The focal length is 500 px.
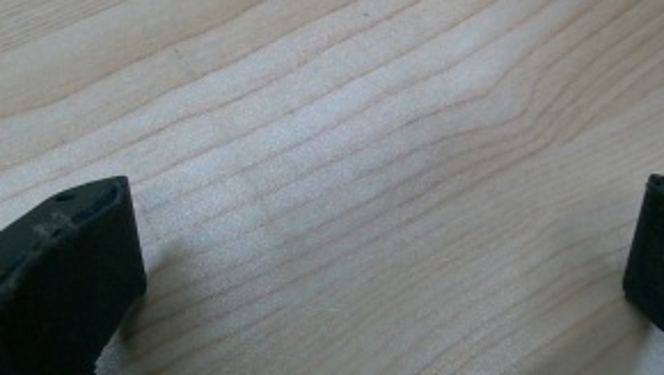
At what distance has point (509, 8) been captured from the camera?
122 mm

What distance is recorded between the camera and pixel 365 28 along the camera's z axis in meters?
0.12

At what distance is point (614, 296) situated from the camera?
0.09 meters

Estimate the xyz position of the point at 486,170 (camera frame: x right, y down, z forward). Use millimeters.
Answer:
(32, -4, 103)

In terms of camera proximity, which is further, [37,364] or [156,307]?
[156,307]

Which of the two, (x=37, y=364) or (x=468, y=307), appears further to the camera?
(x=468, y=307)

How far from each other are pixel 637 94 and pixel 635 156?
0.02 m

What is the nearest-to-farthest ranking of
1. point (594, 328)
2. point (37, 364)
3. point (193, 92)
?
point (37, 364) → point (594, 328) → point (193, 92)

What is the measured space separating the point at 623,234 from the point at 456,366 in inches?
1.72

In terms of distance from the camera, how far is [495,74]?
113mm

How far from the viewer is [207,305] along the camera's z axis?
9.4 centimetres

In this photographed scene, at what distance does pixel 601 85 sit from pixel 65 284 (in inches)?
4.43

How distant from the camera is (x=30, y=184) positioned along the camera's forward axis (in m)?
0.10

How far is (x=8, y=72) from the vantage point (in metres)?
0.12

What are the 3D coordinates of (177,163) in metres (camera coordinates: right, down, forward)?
(-0.033, -0.005, 0.106)

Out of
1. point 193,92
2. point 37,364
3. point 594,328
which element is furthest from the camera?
point 193,92

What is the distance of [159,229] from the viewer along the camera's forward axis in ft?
0.33

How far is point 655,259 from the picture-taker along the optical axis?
75mm

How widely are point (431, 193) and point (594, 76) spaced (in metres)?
0.05

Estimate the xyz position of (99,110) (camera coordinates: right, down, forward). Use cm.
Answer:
(-5.1, -1.7, 11.2)

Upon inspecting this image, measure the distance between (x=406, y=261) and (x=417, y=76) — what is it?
0.144 feet

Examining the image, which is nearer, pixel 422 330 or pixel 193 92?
pixel 422 330

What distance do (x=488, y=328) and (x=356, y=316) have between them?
25 mm
